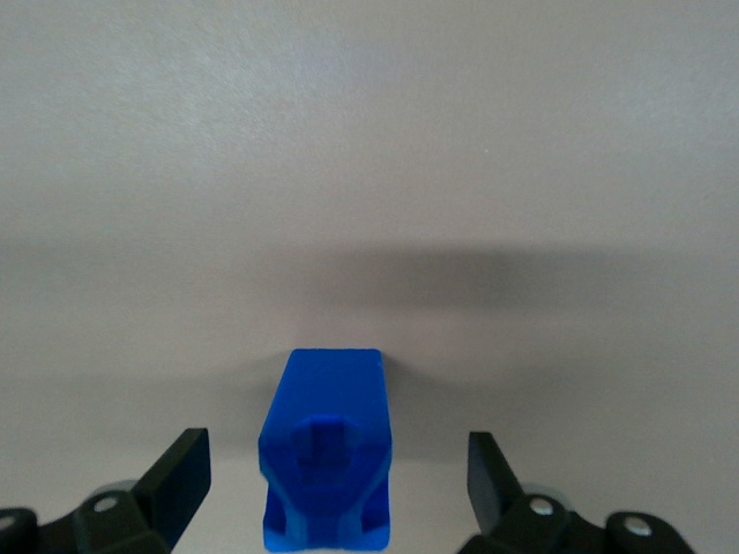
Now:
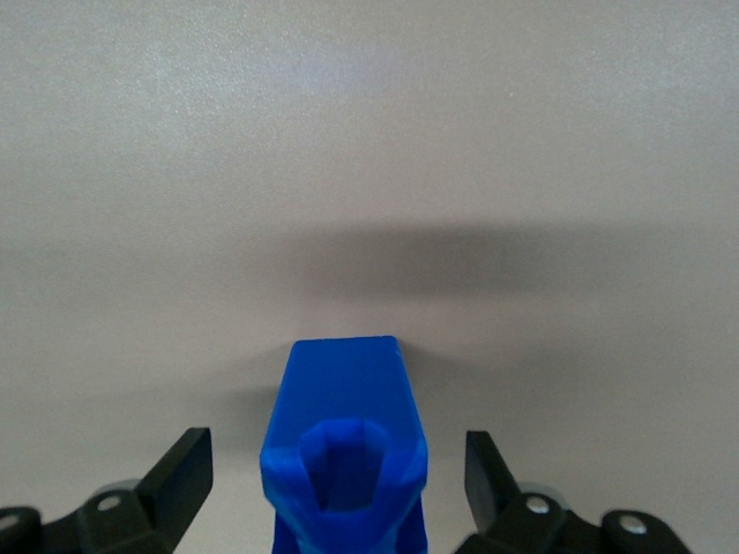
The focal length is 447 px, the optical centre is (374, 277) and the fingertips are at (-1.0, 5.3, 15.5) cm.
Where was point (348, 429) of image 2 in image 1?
[331, 424]
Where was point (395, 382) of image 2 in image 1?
[374, 389]
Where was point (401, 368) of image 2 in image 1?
[381, 377]
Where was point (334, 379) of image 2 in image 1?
[323, 383]
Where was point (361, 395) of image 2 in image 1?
[345, 397]
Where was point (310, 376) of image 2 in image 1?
[302, 380]
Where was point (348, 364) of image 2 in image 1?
[336, 371]
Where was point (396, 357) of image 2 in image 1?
[378, 368]
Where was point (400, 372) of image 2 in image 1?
[380, 380]
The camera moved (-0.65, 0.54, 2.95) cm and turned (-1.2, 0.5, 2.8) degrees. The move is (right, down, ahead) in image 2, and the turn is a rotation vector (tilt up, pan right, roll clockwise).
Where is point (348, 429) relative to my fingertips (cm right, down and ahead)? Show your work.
Same point in image 1: (331, 424)
Lens distortion: small
Corrected for the turn = (331, 424) rotated by (1.2, -0.5, -2.8) degrees = (334, 416)
Disparity in x = 334 - 348 = -14 px
Pixels from centre = 334 - 374 = -40 px
Depth = (focal length * move right - pixels from centre * move ahead) / disparity = (447 * (-0.65) - (-40) * 2.95) / (-14) = (-290.55 - (-118)) / (-14) = -172.55 / (-14) = 12.3 cm
Right of the camera = (x - centre x) * depth / focal length = (348 - 374) * 12.3 / 447 = -0.7 cm
Down from the camera = (y - centre y) * depth / focal length = (429 - 277) * 12.3 / 447 = 4.2 cm
Offset = (right, down, depth) - fingertips = (-0.7, 4.2, 12.3) - (-1.0, 5.3, 15.5) = (0.3, -1.1, -3.2) cm
Would the fingertips close on that exact spot? maybe
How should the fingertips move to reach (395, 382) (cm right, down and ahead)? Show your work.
Same point in image 1: (374, 389)
Lens distortion: small
Corrected for the turn = (374, 389) rotated by (1.2, -0.5, -2.8) degrees = (375, 379)
Disparity in x = 375 - 395 = -20 px
Pixels from centre = 375 - 374 = 1 px
Depth = (focal length * move right - pixels from centre * move ahead) / disparity = (447 * (-0.65) - 1 * 2.95) / (-20) = (-290.55 - 2.95) / (-20) = -293.5 / (-20) = 14.7 cm
Right of the camera = (x - centre x) * depth / focal length = (395 - 374) * 14.7 / 447 = 0.7 cm
Down from the camera = (y - centre y) * depth / focal length = (382 - 277) * 14.7 / 447 = 3.5 cm
Offset = (right, down, depth) - fingertips = (0.7, 3.5, 14.7) - (-1.0, 5.3, 15.5) = (1.7, -1.8, -0.8) cm
Would the fingertips close on that exact spot? no
